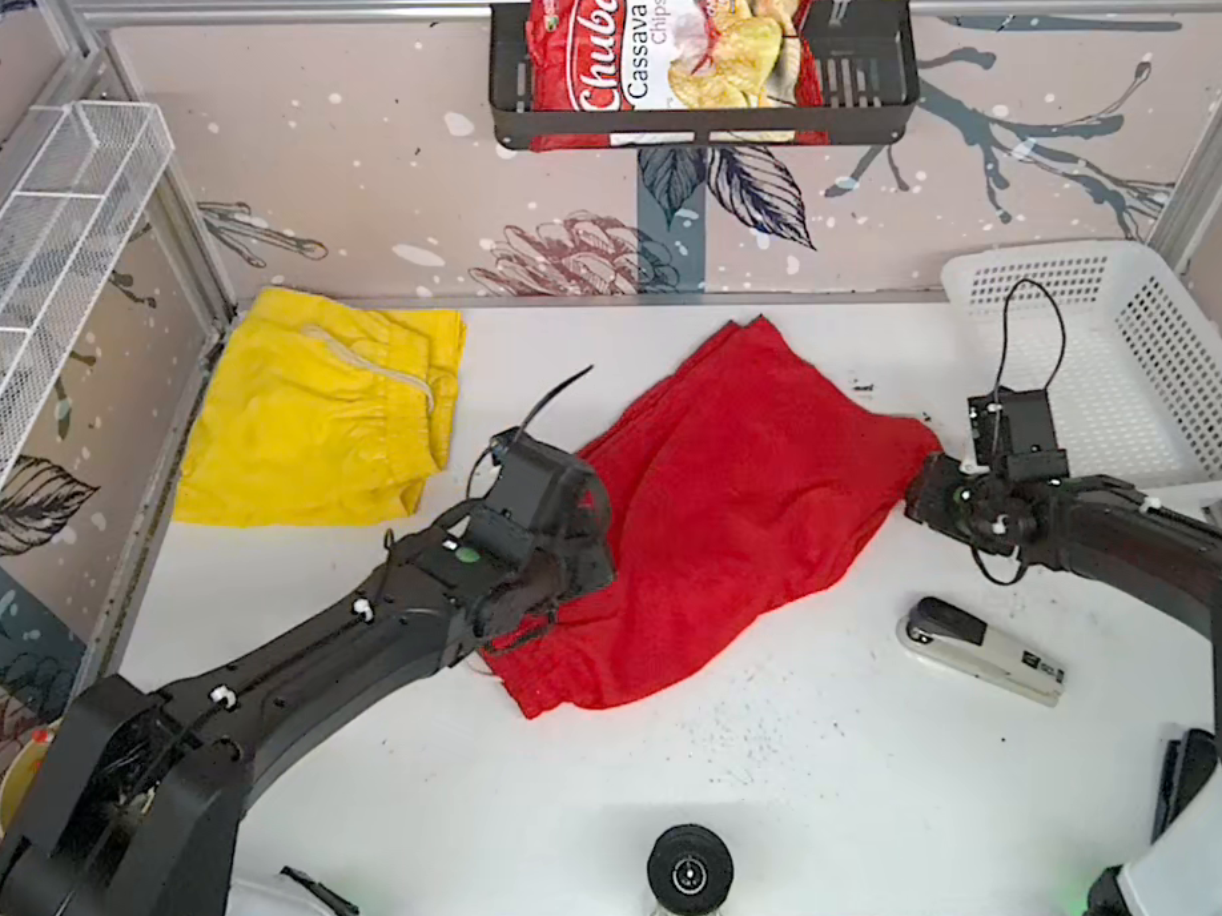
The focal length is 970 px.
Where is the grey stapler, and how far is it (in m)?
(933, 629), 0.897 m
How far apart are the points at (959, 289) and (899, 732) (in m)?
0.511
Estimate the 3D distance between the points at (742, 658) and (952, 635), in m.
0.196
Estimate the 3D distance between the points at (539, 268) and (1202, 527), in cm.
85.4
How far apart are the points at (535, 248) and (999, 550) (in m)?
0.666
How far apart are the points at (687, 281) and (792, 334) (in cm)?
15.6
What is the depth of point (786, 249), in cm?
125.0
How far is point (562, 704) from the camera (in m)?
0.884
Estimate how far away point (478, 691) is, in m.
0.911
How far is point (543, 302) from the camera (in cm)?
129.0
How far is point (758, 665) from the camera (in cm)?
92.1
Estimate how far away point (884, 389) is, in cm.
115.3
